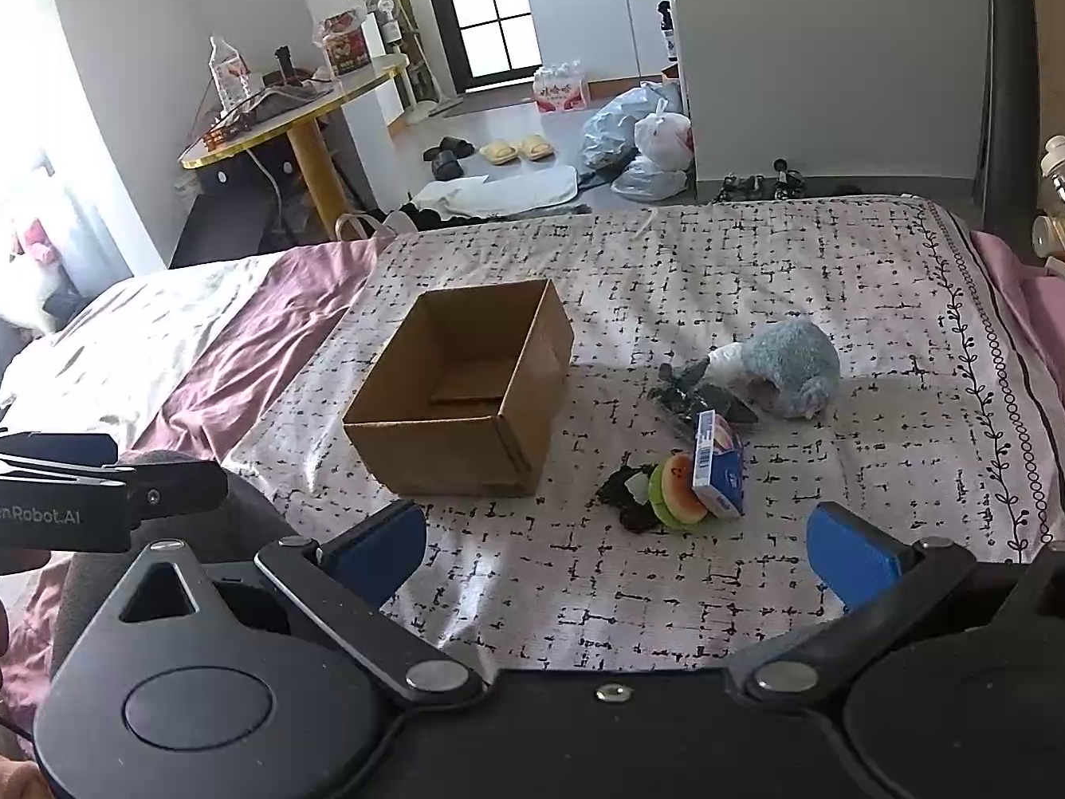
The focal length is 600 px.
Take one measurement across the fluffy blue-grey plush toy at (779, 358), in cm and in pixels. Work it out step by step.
Actual size: about 8.7 cm
Opposite edges: (758, 405), (798, 317)
Size in the image = sqrt((798 - 758)^2 + (405 - 317)^2) = 97 px
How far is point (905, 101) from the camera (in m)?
1.426
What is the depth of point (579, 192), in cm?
190.3
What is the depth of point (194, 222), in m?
1.340
